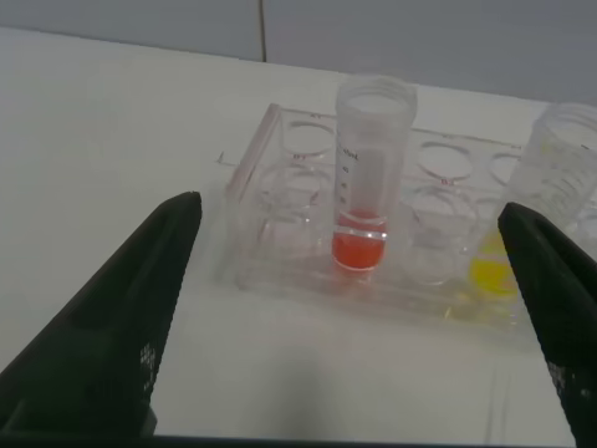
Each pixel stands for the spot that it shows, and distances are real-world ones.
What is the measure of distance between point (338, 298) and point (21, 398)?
0.612 feet

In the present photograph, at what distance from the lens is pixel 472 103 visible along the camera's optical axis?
0.365 metres

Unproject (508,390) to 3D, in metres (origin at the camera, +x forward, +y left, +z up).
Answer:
(0.200, -0.107, -0.085)

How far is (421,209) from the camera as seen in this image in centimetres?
21.5

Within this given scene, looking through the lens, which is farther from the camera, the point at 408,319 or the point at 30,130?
the point at 30,130

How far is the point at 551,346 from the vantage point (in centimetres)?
9.1

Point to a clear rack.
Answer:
[273,204]

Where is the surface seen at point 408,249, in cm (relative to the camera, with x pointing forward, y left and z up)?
(21.9, -6.0, -1.4)

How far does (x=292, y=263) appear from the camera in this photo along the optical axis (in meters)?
0.247

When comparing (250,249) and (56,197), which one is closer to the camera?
(250,249)

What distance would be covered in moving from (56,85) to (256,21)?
207 millimetres

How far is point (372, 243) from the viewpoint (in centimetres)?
20.7

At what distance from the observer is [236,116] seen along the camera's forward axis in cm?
36.0

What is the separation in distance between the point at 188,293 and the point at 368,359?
0.369 feet

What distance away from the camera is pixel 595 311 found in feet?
0.255

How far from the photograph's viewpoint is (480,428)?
0.189 meters

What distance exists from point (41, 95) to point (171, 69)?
123 millimetres

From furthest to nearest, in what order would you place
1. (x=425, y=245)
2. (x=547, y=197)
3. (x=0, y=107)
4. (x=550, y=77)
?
(x=0, y=107) → (x=550, y=77) → (x=425, y=245) → (x=547, y=197)
